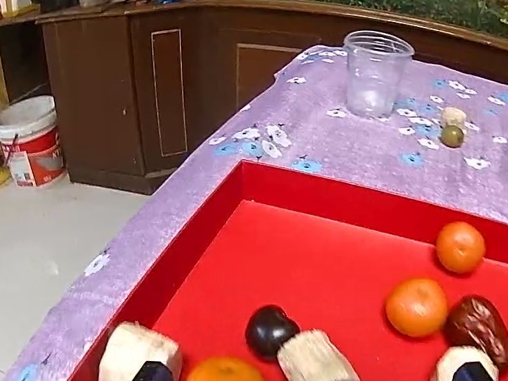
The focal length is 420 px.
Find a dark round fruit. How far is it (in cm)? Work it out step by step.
Location: (270, 331)
Endpoints: (252, 351), (284, 313)
Apparent size = √((284 - 252)² + (351 - 313)²) = 50 px
Actual size ≈ 2.5 cm
Depth = focal length × actual size / apparent size = 420 × 2.5 / 50 = 21.0 cm
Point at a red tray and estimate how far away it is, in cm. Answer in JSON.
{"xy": [356, 200], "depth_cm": 28.9}
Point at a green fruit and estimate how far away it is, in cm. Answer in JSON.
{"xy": [451, 136], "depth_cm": 41.3}
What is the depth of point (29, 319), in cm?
106.6
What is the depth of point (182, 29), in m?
1.228
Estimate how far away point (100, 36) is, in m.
1.144
